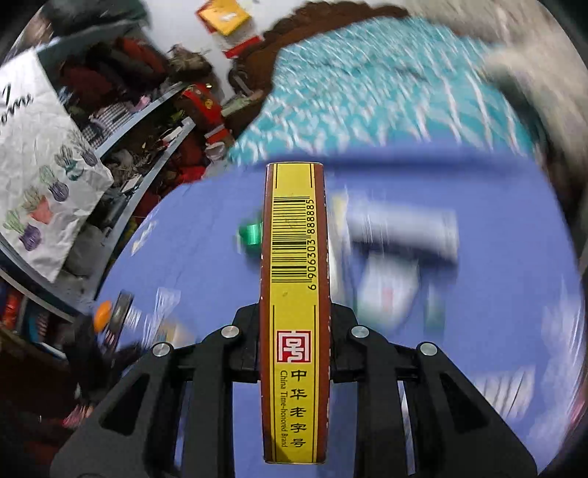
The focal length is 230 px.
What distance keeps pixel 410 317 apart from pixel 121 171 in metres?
1.603

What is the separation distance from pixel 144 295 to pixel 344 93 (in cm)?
87.1

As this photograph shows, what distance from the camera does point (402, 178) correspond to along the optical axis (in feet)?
1.079

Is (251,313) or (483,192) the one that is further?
(483,192)

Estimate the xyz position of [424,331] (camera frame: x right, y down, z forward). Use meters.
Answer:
(0.130, 0.094, 0.184)

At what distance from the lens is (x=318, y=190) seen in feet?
0.294

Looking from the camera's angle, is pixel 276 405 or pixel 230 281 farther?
pixel 230 281

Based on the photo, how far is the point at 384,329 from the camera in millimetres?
204

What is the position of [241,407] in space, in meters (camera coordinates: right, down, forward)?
(-0.060, 0.198, 0.203)

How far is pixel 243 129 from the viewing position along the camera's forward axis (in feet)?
5.847

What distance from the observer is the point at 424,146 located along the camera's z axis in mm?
324

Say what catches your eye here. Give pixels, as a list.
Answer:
- white printed bag (40, 154)

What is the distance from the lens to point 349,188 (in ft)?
1.172

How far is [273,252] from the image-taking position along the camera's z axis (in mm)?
81

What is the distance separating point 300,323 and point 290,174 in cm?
5.9

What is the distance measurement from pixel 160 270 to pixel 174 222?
0.537 feet

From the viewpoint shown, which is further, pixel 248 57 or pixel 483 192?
pixel 248 57

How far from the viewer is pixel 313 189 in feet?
0.295
